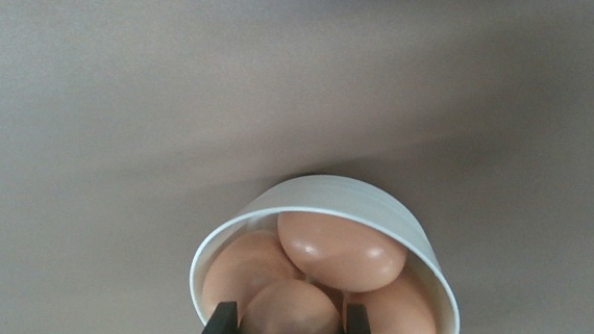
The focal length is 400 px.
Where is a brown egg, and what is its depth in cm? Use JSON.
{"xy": [346, 255], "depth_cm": 15.7}
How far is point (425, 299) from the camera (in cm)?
17.7
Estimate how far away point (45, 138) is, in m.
0.215
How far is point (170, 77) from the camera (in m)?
0.182
